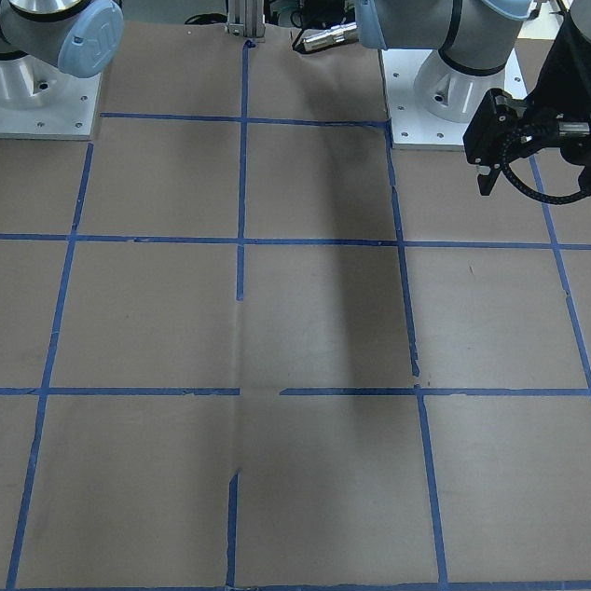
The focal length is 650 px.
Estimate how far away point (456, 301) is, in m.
0.940
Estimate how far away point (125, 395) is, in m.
0.844
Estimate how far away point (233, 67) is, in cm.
115.2
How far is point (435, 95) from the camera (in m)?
1.089
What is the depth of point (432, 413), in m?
0.851
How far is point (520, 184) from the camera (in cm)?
104.6
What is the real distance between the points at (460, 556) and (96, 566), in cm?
42.2
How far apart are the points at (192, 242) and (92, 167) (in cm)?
22.2
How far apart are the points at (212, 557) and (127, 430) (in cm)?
19.2
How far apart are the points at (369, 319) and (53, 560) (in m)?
0.498
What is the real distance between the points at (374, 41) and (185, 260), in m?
0.429
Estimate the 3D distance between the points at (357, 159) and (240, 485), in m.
0.551
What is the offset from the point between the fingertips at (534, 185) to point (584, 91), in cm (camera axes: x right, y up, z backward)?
-1.6, 4.2, 13.2
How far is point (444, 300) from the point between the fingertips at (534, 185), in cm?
37.4
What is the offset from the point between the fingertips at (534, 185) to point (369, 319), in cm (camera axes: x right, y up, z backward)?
-10.7, -13.2, -33.3
